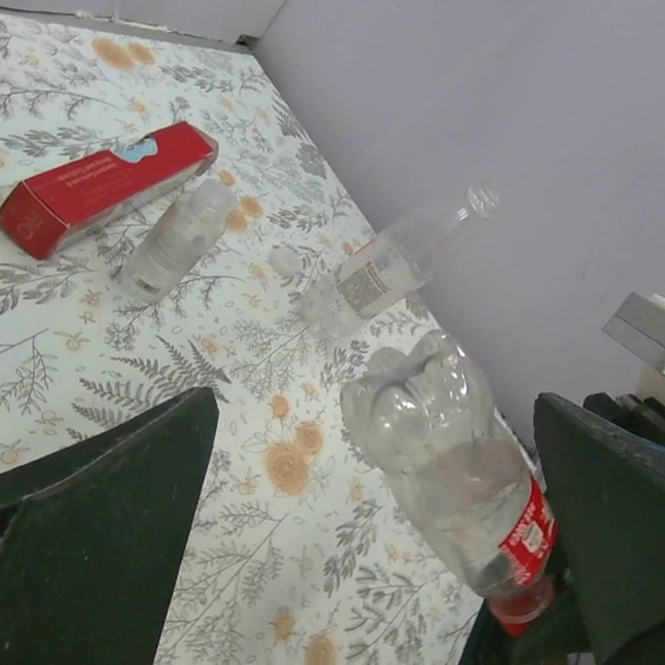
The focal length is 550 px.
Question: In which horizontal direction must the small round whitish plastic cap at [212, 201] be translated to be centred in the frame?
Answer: right

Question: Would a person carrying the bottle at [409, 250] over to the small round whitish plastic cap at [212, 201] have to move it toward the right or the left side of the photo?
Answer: left

